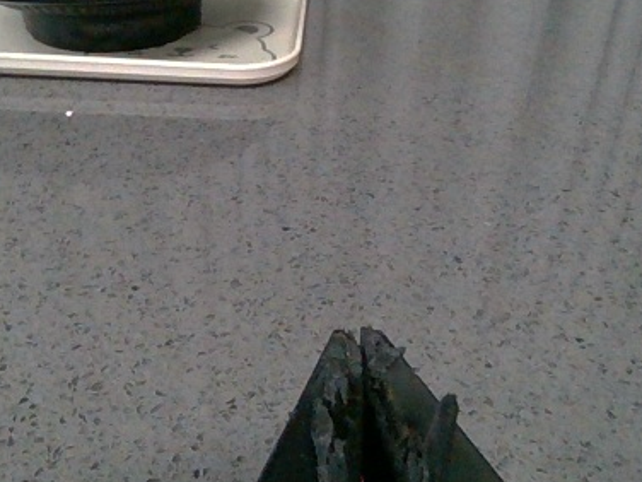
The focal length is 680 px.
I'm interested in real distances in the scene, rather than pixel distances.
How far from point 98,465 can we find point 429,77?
291 mm

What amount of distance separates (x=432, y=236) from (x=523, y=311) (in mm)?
47

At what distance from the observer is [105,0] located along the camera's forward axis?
33.0 centimetres

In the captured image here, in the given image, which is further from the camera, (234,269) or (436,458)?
(234,269)

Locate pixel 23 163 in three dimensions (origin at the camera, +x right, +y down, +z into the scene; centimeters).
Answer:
(-13.2, -3.4, 29.3)

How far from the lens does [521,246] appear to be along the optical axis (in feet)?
0.854

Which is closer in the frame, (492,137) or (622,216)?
(622,216)

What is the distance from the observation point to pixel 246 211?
0.270m

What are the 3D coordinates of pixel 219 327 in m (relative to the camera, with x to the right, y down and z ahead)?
(-0.032, 0.027, 0.216)

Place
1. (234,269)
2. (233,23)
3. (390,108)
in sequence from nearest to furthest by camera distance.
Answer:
(234,269), (390,108), (233,23)

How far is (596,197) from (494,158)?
1.89 inches

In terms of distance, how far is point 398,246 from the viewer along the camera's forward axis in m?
0.256

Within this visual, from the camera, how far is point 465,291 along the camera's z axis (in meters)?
0.237

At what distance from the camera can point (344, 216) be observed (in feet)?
0.890

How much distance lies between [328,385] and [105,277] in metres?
0.165

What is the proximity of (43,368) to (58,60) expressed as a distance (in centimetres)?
21.4

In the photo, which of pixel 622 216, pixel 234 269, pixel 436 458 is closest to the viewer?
pixel 436 458

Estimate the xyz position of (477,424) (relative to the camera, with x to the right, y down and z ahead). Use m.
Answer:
(0.042, 0.050, 0.191)

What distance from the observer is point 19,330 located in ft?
0.687

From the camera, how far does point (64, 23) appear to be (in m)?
0.375

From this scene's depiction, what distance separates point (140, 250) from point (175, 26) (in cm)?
20.5

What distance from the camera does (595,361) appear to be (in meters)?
0.214

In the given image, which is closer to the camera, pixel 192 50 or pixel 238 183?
pixel 238 183
